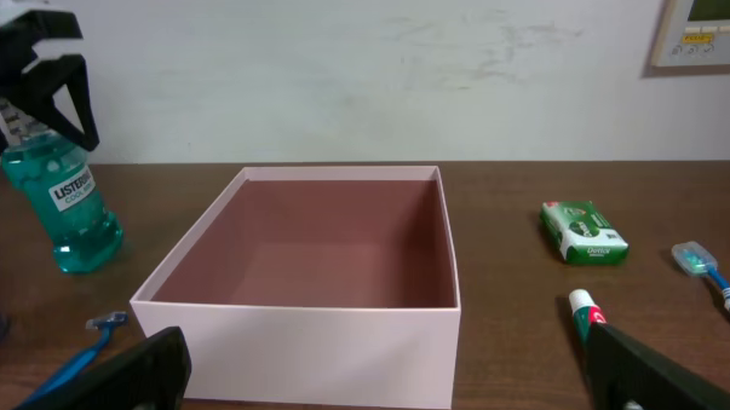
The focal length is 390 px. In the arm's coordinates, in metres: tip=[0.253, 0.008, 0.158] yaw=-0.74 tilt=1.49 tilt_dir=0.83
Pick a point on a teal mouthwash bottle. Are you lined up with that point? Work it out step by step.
Teal mouthwash bottle: pixel (45, 162)
Where the gripper would land, going straight down: below the image
Offset right in the image ≈ -0.307 m
Offset up in the image ≈ 0.261 m
Image right, in the arm's axes = (cos(yaw), sin(yaw)) = (cos(-0.74), sin(-0.74)) = (0.738, -0.674)
Image up, in the arm's axes = (-sin(yaw), cos(yaw)) = (0.674, 0.738)
Move = offset right * image right + offset up * image up = -0.307 * (0.738, -0.674) + 0.261 * (0.674, 0.738) = (-0.051, 0.400) m
Target = tip + move = (0.253, 0.008) + (-0.051, 0.400) = (0.202, 0.408) m
Distance to move = sqrt((-0.051)^2 + 0.400^2) = 0.403 m
Lined up (within 0.02 m)? 0.403 >= 0.02, so no
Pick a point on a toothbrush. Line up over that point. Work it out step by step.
Toothbrush: pixel (693, 258)
Where the gripper would land, going straight down: below the image
Offset right in the image ≈ 0.295 m
Offset up in the image ≈ 0.235 m
Image right, in the arm's axes = (cos(yaw), sin(yaw)) = (cos(-0.74), sin(-0.74)) = (0.738, -0.674)
Image up, in the arm's axes = (-sin(yaw), cos(yaw)) = (0.674, 0.738)
Move = offset right * image right + offset up * image up = 0.295 * (0.738, -0.674) + 0.235 * (0.674, 0.738) = (0.376, -0.025) m
Target = tip + move = (0.253, 0.008) + (0.376, -0.025) = (0.629, -0.017) m
Distance to move = sqrt(0.376^2 + (-0.025)^2) = 0.377 m
Lined up before moving (within 0.02 m)? 0.377 >= 0.02, so no
